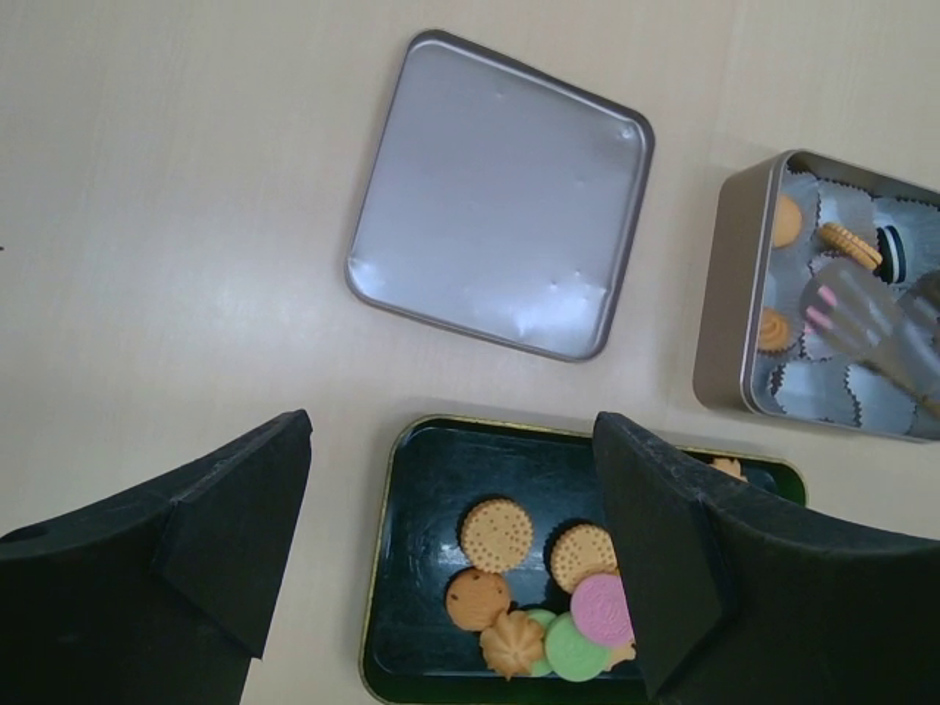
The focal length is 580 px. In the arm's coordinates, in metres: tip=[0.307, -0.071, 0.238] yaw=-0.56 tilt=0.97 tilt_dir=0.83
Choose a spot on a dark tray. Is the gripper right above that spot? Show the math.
Dark tray: at (448, 463)
Spot straight below the gripper: (376, 406)
Gap right in the picture ~ 0.047 m
Gap up in the picture ~ -0.038 m
Picture right, in the arm's axes = (cos(yaw), sin(yaw)) = (cos(-0.56), sin(-0.56)) = (0.847, -0.531)
Picture up, in the arm's axes = (-sin(yaw), cos(yaw)) = (0.531, 0.847)
Move = gap right * picture right + gap up * picture up = 0.047 * (0.847, -0.531) + (-0.038) * (0.531, 0.847) = (0.020, -0.057) m
Goal = tip + move = (0.307, -0.071) + (0.020, -0.057) = (0.327, -0.128) m
Length of the move = sqrt(0.020**2 + (-0.057)**2) = 0.060 m
Lined up (within 0.02 m)? 0.060 >= 0.02, so no
